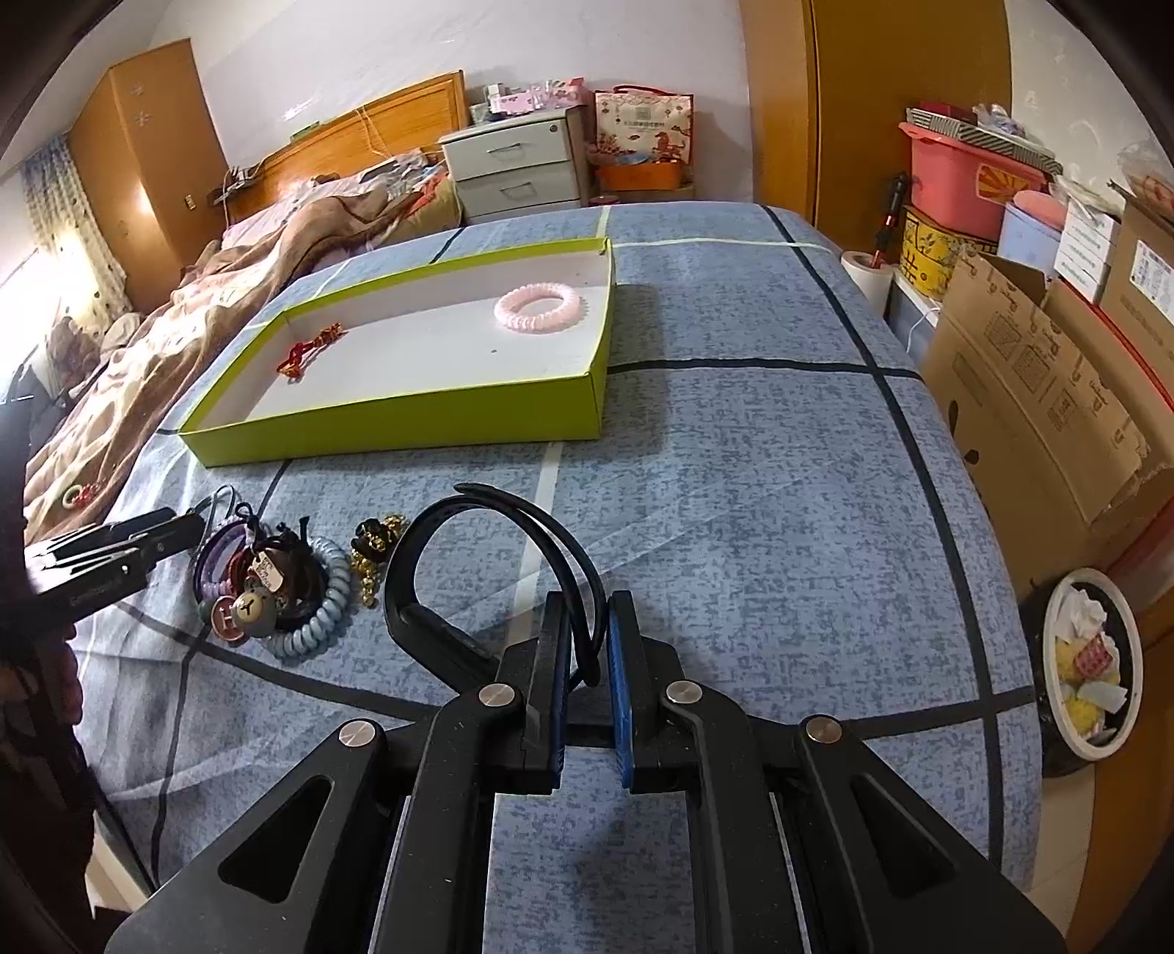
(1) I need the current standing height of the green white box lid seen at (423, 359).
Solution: approximately 3.2 centimeters
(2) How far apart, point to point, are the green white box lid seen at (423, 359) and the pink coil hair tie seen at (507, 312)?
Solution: approximately 5.6 centimeters
